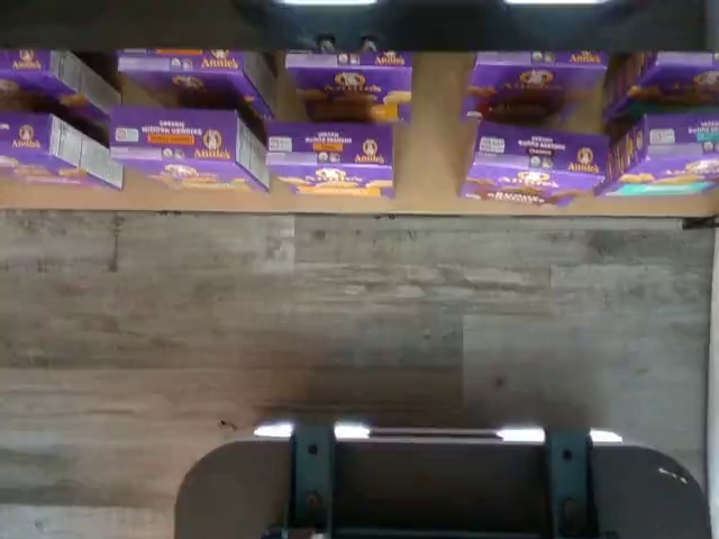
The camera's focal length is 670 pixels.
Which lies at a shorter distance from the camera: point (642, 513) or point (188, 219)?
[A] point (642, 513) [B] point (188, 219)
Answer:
A
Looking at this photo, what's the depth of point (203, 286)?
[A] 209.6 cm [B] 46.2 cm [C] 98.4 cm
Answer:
C
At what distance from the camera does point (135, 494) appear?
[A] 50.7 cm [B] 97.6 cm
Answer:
B
